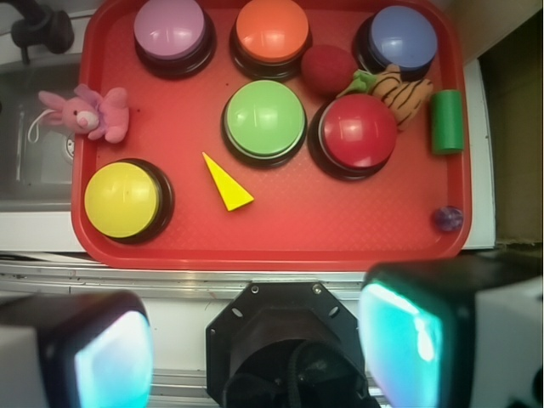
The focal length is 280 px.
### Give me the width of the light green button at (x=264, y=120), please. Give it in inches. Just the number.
3.1

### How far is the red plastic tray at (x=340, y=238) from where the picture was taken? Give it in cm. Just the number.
28.6

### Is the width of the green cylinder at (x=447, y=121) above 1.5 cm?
yes

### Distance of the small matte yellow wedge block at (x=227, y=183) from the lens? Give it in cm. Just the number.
26.1

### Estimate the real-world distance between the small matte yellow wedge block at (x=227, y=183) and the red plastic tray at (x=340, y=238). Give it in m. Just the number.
0.128

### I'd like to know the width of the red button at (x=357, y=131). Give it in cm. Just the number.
7.5

